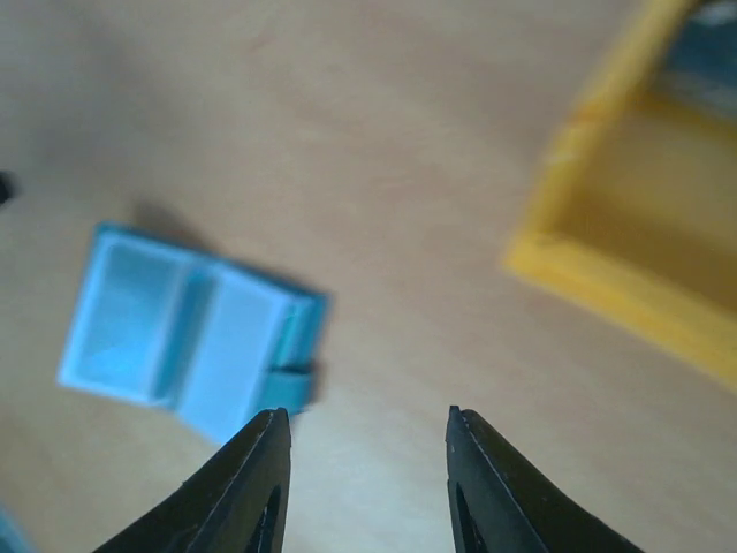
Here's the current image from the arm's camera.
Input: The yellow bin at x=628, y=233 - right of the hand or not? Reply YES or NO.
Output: YES
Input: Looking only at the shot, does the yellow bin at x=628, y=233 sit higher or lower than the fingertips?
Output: higher
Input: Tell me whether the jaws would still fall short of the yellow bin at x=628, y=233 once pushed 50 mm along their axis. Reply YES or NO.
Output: YES
